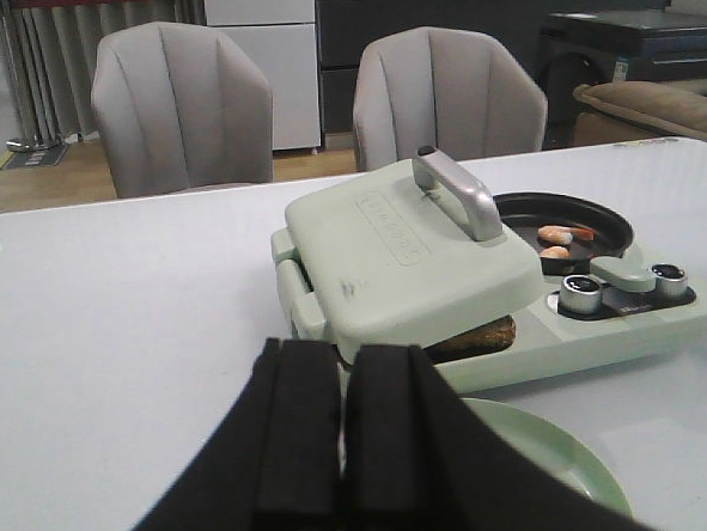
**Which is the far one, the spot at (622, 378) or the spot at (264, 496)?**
the spot at (622, 378)

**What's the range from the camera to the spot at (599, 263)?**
~0.498 m

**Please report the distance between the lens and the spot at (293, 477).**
~0.078 m

